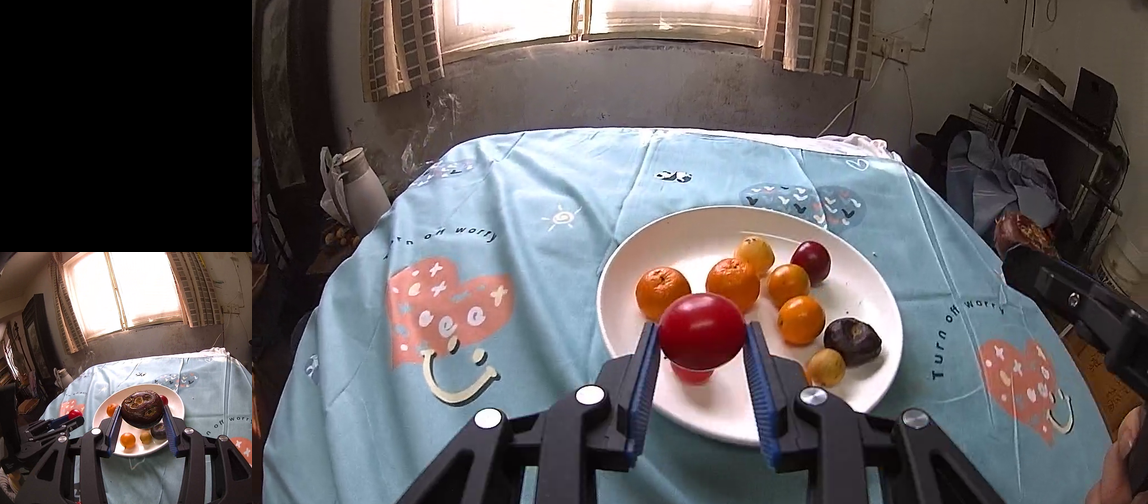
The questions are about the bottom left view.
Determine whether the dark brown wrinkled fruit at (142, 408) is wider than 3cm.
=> Yes
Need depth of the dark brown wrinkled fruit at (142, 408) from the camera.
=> About 4in
